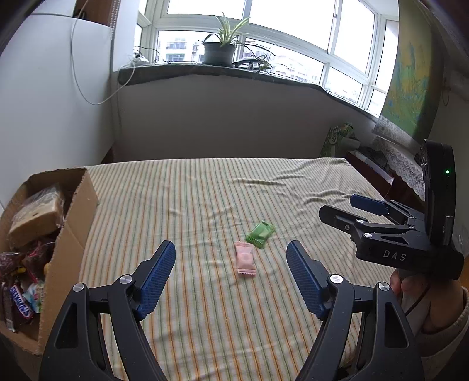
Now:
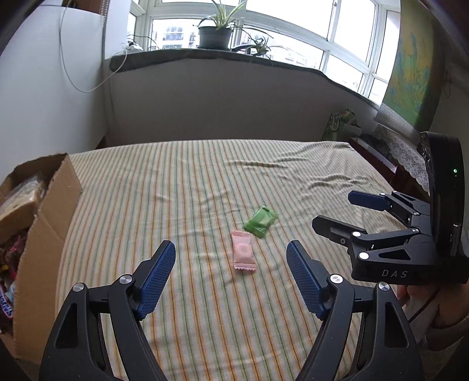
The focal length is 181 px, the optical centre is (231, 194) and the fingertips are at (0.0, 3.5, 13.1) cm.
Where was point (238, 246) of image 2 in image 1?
[241, 254]
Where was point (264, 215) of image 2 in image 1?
[263, 228]
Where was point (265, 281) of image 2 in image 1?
[263, 284]
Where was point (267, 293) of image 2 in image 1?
[265, 294]
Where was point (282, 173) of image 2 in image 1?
[280, 190]
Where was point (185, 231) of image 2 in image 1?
[195, 242]
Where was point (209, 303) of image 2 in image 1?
[217, 301]
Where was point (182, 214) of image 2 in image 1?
[192, 227]
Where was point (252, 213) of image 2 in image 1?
[253, 226]
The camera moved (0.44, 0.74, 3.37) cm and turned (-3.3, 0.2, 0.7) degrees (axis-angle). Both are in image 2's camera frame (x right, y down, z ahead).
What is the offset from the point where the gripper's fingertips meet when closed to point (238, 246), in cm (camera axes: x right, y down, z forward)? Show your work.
Same point in image 1: (241, 254)
Lens distortion: small
Without the rotation = (241, 254) rotated by (3.3, -0.2, -0.7) degrees = (241, 243)
Parallax in x = 241 - 238 = 3 px, too small to triangulate
Estimated depth ~ 17.6 cm
Right of the camera = (x - centre x) * depth / focal length = (238 - 231) * 17.6 / 181 = 0.7 cm
Down from the camera = (y - centre y) * depth / focal length = (246 - 194) * 17.6 / 181 = 5.1 cm
From the fingertips = (right, down, depth) - fingertips = (0.7, 5.1, 17.6) - (0.0, 3.5, 13.1) = (0.7, 1.6, 4.5) cm
Between the fingers? no
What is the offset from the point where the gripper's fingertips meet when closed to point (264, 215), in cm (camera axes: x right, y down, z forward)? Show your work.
Same point in image 1: (263, 228)
Lens distortion: small
Without the rotation = (263, 228) rotated by (3.3, -0.2, -0.7) degrees = (262, 217)
Parallax in x = 262 - 264 = -2 px, too small to triangulate
Estimated depth ~ 21.1 cm
Right of the camera ~ 4.0 cm
Down from the camera ~ 2.4 cm
From the fingertips = (right, down, depth) - fingertips = (4.0, 2.4, 21.1) - (0.0, 3.5, 13.1) = (4.0, -1.1, 8.0) cm
Between the fingers? no
